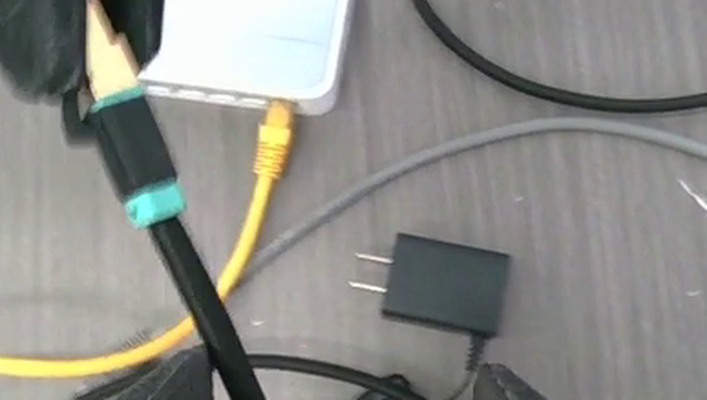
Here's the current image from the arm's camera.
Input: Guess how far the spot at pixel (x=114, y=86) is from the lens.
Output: 5.3in
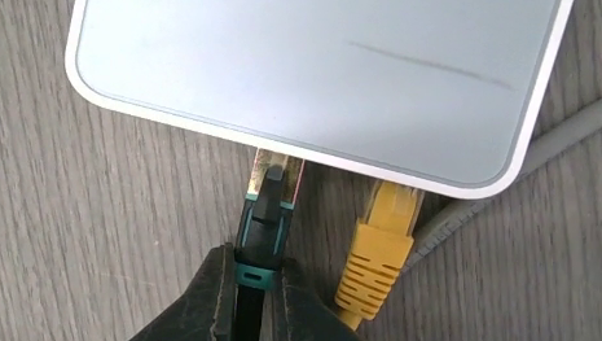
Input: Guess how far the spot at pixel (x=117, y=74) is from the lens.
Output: 4.8in
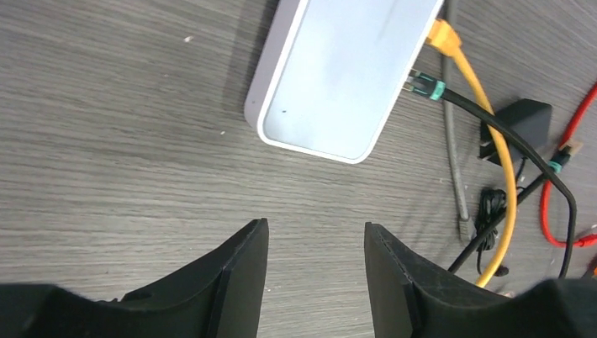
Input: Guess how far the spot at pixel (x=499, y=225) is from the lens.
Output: 13.1in
